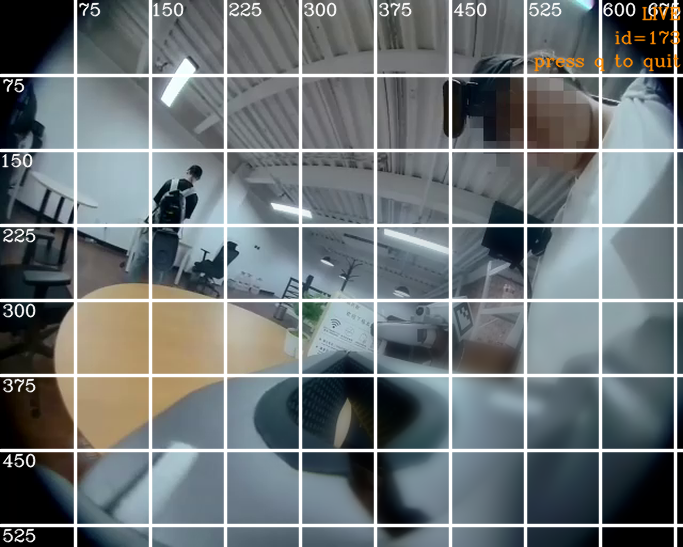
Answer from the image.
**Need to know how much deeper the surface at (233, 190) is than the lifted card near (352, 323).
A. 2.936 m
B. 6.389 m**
A

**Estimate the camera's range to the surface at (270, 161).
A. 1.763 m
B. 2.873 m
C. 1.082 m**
B

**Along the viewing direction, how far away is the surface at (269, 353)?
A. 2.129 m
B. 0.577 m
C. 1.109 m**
B

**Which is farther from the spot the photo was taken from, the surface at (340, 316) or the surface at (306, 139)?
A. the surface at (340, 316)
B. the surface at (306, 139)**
B

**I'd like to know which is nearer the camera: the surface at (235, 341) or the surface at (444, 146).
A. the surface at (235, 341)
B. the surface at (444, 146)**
A

